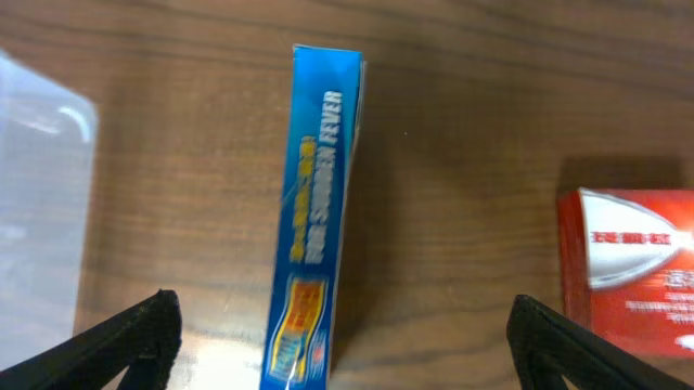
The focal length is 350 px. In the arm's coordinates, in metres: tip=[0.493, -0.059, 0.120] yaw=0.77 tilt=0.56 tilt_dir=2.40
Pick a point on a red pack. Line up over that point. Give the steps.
Red pack: pixel (625, 226)
Going straight down, the gripper lands at: (351, 274)
Offset right in the picture ≈ 0.145 m
Offset up in the picture ≈ 0.030 m
Picture right, in the arm's axes = (cos(yaw), sin(yaw)) = (cos(0.77), sin(0.77)) = (0.718, 0.696)
Picture up, in the arm's axes = (-sin(yaw), cos(yaw)) = (-0.696, 0.718)
Move = offset right * picture right + offset up * picture up = 0.145 * (0.718, 0.696) + 0.030 * (-0.696, 0.718) = (0.083, 0.122) m
Goal = tip + move = (0.493, -0.059) + (0.083, 0.122) = (0.576, 0.063) m
Distance to move = sqrt(0.083^2 + 0.122^2) = 0.148 m
Lined up before the move (within 0.02 m)? 0.148 >= 0.02, so no
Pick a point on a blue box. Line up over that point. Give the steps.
Blue box: pixel (329, 68)
Going straight down, the gripper lands at: (351, 274)
Offset right in the picture ≈ -0.007 m
Offset up in the picture ≈ 0.082 m
Picture right, in the arm's axes = (cos(yaw), sin(yaw)) = (cos(0.77), sin(0.77)) = (0.718, 0.696)
Picture up, in the arm's axes = (-sin(yaw), cos(yaw)) = (-0.696, 0.718)
Move = offset right * picture right + offset up * picture up = -0.007 * (0.718, 0.696) + 0.082 * (-0.696, 0.718) = (-0.062, 0.054) m
Goal = tip + move = (0.493, -0.059) + (-0.062, 0.054) = (0.431, -0.005) m
Distance to move = sqrt((-0.062)^2 + 0.054^2) = 0.082 m
Lined up before the move (within 0.02 m)? 0.082 >= 0.02, so no
